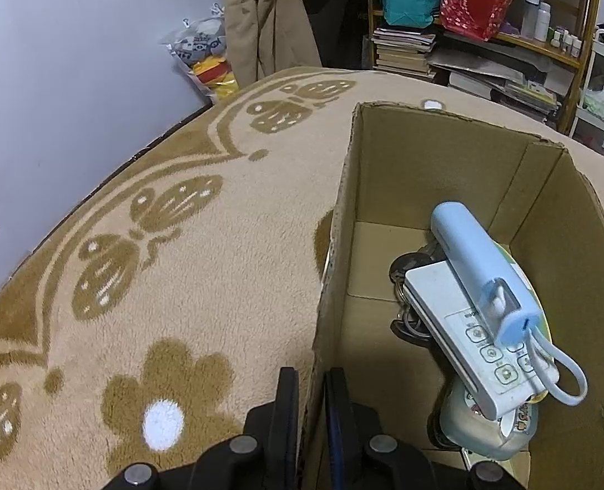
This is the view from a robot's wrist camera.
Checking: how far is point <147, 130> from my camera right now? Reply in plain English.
Approximately 109.3 cm.
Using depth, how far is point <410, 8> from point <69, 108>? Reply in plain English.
~105.1 cm
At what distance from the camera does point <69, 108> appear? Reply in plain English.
About 81.9 cm from the camera.
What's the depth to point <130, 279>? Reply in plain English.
The camera is 27.1 cm from point <130, 279>.
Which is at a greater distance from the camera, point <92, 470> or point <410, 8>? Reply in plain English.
Looks like point <410, 8>.
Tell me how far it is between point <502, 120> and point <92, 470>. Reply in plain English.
Roughly 57.0 cm.
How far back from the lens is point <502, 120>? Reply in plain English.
Roughly 38.5 cm from the viewpoint.
